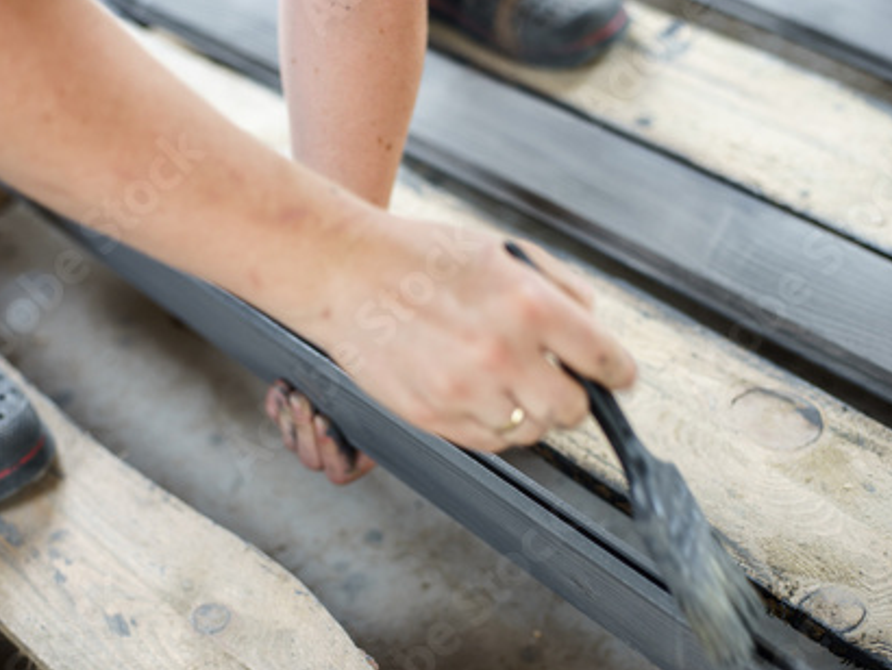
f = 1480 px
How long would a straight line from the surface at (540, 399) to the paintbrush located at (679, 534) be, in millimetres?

Roughly 97 millimetres in a straight line.

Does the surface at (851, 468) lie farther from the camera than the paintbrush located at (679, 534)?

Yes

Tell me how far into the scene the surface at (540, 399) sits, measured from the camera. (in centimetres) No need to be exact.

The surface at (540, 399) sits about 64 centimetres away.

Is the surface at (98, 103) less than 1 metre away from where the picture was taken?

Yes

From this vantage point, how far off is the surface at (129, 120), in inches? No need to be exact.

Depth: 26 inches.

